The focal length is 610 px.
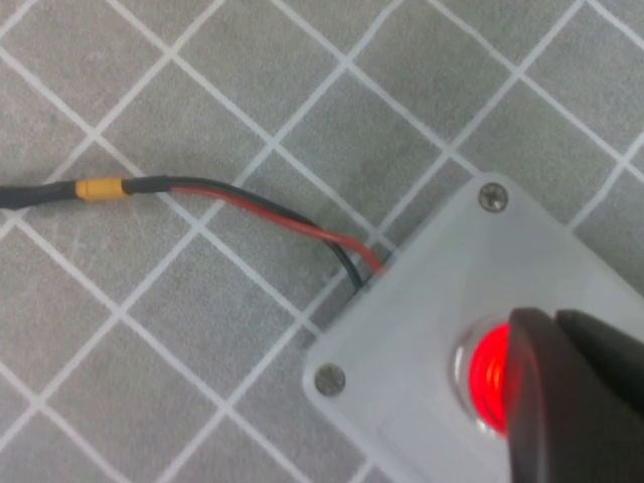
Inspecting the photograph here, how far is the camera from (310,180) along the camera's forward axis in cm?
21.6

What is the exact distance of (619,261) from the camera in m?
0.214

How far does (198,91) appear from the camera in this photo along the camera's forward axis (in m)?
0.219

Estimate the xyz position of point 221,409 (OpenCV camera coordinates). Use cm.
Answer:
(-3.1, 5.5, 20.8)

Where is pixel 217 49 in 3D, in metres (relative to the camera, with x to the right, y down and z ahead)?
(-0.035, -0.072, 0.221)

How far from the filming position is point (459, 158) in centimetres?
21.8

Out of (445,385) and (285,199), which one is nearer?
(445,385)

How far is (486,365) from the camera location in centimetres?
12.8

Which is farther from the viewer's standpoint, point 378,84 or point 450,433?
point 378,84

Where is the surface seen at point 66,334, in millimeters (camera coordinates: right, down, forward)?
(-85, 30, 210)

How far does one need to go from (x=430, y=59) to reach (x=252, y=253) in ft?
0.312

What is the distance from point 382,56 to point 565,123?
0.069 metres

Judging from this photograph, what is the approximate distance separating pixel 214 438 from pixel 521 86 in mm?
165

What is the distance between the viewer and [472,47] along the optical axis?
22.2 cm

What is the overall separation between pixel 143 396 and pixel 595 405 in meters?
0.159

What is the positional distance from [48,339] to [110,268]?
1.24 inches

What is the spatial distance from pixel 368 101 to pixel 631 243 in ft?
0.344

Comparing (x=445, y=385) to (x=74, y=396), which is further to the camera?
(x=74, y=396)

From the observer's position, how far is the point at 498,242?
0.149 m

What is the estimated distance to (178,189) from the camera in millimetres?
212

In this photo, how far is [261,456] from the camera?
206 mm
